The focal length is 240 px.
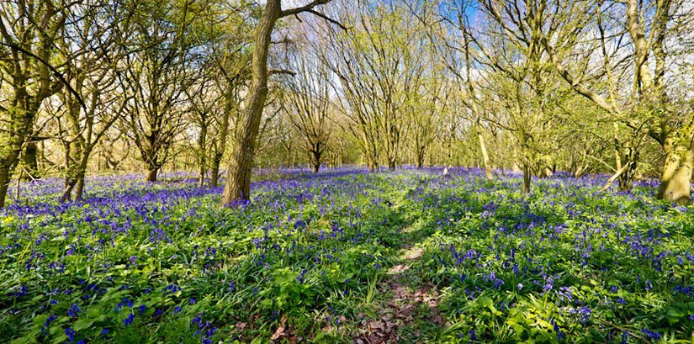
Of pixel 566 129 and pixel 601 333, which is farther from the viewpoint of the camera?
pixel 566 129

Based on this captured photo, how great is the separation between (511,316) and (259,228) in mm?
3874

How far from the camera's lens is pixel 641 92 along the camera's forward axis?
644cm

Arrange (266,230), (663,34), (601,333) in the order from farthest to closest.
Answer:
(663,34)
(266,230)
(601,333)

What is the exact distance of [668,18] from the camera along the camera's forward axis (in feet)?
20.6

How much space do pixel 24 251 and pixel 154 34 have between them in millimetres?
8480

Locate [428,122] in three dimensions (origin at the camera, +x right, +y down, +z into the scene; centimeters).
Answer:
(754, -458, 2247)

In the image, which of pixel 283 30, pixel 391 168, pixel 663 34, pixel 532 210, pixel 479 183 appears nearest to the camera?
pixel 532 210

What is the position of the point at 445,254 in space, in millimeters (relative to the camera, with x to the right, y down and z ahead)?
(1562, 1308, 3859)

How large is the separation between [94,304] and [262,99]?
4.87 metres

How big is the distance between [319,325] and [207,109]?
9.65 metres

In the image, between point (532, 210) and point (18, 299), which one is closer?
point (18, 299)

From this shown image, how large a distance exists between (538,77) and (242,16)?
10.8 meters

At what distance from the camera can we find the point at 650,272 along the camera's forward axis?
2.87m

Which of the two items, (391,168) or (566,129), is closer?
(566,129)

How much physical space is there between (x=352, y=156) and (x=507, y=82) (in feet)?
155

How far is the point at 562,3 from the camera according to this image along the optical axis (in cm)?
729

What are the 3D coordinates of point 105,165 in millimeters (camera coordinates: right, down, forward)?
(-15811, -441, 15930)

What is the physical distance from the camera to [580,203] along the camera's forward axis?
6.27 metres

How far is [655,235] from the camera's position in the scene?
407cm

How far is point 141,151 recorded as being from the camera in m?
11.5

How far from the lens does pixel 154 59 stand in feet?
31.7

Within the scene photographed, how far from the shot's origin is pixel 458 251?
3814 mm
